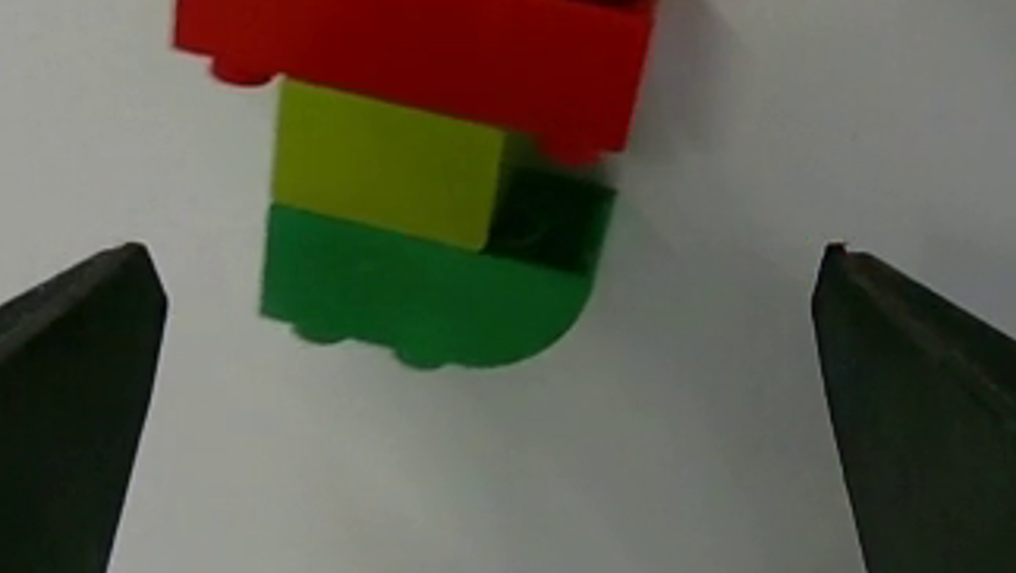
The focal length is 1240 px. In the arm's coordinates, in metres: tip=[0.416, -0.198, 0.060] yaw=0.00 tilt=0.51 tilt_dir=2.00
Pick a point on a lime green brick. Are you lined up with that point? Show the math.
Lime green brick: pixel (363, 162)
Spot straight below the gripper: (530, 198)
Offset right in the picture: about -0.022 m
Offset up in the picture: about 0.005 m
Picture right, in the arm's axes = (cos(yaw), sin(yaw)) = (cos(0.00), sin(0.00)) = (1.000, 0.000)
Picture up, in the arm's axes = (-sin(yaw), cos(yaw)) = (0.000, 1.000)
Move = offset right * picture right + offset up * picture up = -0.022 * (1.000, 0.000) + 0.005 * (0.000, 1.000) = (-0.022, 0.005) m
New position = tip + move = (0.416, -0.198) + (-0.022, 0.005) = (0.394, -0.193) m
Length of the move = sqrt((-0.022)^2 + 0.005^2) = 0.023 m
Lined up (within 0.02 m)? 0.023 >= 0.02, so no
